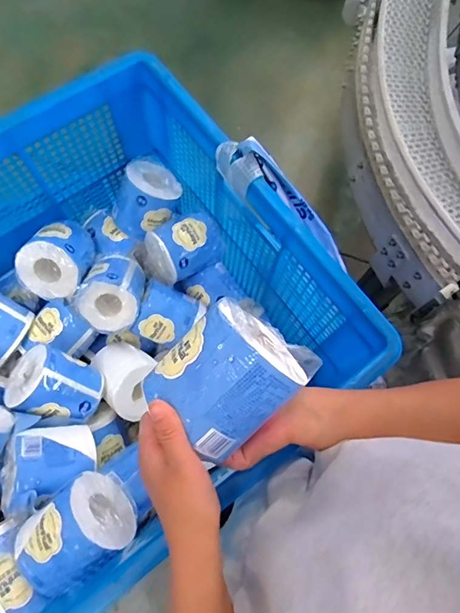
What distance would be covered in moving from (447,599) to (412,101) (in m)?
0.94

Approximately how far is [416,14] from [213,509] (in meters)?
1.15

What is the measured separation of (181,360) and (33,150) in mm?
465

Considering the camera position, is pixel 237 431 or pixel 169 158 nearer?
pixel 237 431

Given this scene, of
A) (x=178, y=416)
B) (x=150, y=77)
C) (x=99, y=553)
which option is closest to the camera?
(x=178, y=416)

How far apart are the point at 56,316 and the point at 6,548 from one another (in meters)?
0.34

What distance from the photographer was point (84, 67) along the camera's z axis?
5.611ft

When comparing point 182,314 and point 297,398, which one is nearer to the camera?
point 297,398

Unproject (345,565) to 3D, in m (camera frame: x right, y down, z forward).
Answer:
(0.068, 0.153, 0.252)

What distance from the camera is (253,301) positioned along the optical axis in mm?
788

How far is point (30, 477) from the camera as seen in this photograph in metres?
0.56

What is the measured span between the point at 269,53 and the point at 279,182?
67.94 inches

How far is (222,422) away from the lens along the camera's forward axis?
337mm

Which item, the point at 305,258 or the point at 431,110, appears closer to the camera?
the point at 305,258

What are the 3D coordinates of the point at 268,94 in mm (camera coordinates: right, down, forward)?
(183, -1009, 2029)

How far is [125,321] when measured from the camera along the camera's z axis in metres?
0.73

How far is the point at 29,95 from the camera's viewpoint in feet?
5.78

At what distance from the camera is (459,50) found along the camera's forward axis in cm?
109.6

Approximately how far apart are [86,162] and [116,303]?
24.1cm

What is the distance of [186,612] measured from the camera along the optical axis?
31.7cm

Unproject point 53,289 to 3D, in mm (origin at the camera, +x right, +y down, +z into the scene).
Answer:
(-299, -29, 724)

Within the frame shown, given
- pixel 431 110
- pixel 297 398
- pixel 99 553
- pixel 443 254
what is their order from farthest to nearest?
1. pixel 431 110
2. pixel 443 254
3. pixel 99 553
4. pixel 297 398

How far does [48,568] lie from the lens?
1.661 ft
